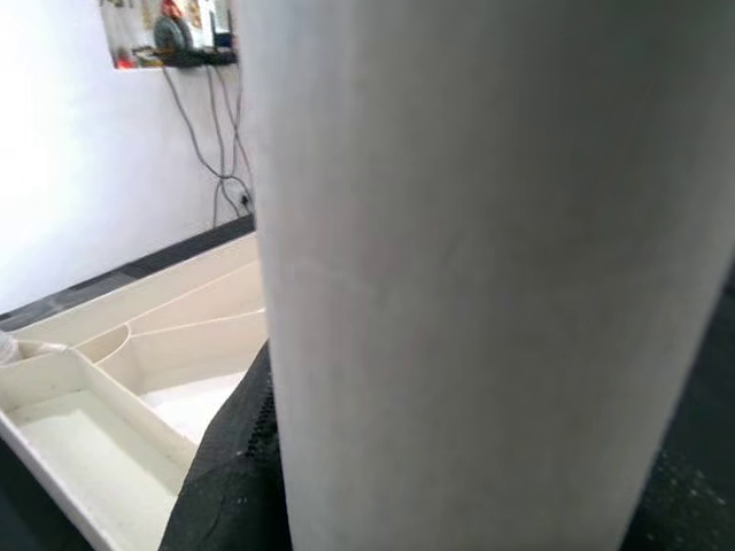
<question>Depth reading at the point at (37, 350)?</question>
<answer>about 31.2cm</answer>
<question>the depth at the point at (323, 260)?</question>
<answer>about 5.0cm</answer>
<question>How far away from the viewer does the point at (419, 106) sit?</question>
<answer>about 4.2cm</answer>
